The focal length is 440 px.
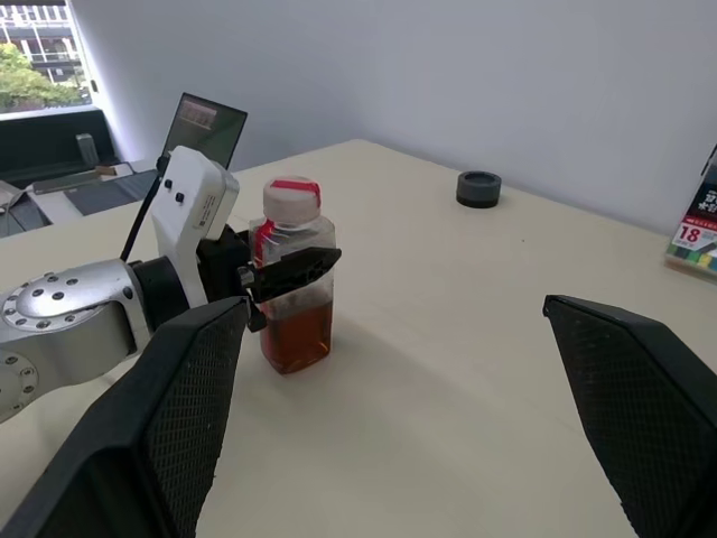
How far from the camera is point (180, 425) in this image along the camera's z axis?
6.6 centimetres

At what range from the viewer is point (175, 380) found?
0.211 ft

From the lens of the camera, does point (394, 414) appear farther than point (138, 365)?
Yes

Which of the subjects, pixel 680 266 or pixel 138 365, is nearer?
pixel 138 365

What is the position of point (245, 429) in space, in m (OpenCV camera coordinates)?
(-0.076, 0.114, 0.312)

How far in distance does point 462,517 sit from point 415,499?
0.096 ft

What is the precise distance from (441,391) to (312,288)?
132mm

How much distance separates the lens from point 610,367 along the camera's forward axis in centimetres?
7.7

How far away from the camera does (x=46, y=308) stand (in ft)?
0.76

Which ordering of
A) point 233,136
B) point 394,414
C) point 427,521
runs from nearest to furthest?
point 427,521, point 394,414, point 233,136

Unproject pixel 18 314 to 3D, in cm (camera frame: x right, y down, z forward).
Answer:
(-17.4, 2.4, 22.7)

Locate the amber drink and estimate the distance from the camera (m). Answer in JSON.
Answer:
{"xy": [295, 332], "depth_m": 0.333}

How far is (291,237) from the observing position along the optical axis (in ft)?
0.94

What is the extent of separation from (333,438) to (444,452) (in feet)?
0.25

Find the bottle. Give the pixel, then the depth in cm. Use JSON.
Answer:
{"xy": [292, 231], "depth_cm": 28.6}

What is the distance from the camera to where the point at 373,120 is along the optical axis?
2.702 feet

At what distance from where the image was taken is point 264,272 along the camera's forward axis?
0.916 feet

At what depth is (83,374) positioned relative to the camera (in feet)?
0.78

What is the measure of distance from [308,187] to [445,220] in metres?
0.35
